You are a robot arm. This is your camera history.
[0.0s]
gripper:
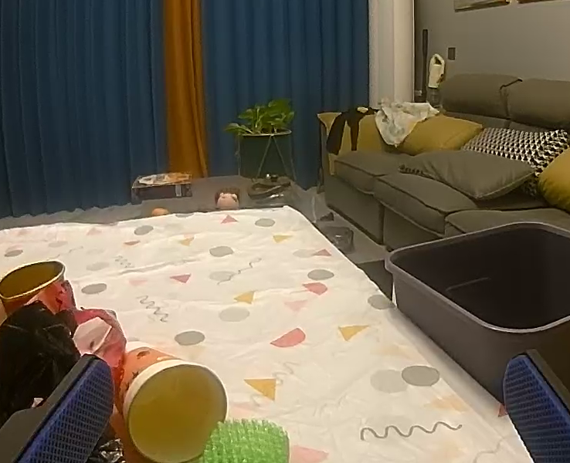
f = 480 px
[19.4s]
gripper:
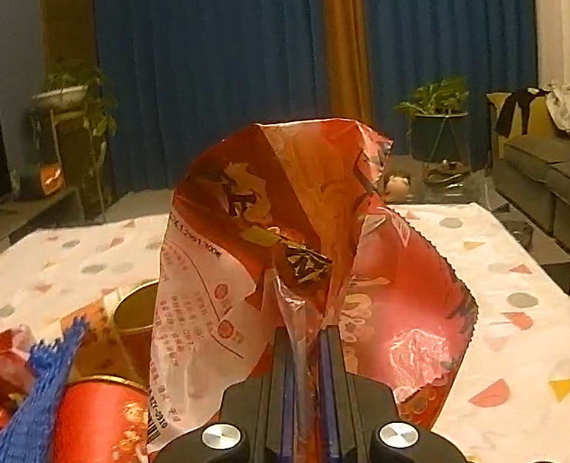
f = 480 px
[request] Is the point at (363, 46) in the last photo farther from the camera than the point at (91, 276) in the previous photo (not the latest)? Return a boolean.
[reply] true
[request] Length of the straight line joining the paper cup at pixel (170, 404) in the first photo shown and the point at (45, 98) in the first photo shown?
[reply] 3.343 m
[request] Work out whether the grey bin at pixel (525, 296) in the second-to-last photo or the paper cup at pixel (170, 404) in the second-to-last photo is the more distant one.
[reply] the grey bin
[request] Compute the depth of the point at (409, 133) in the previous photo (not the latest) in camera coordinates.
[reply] 2.711 m
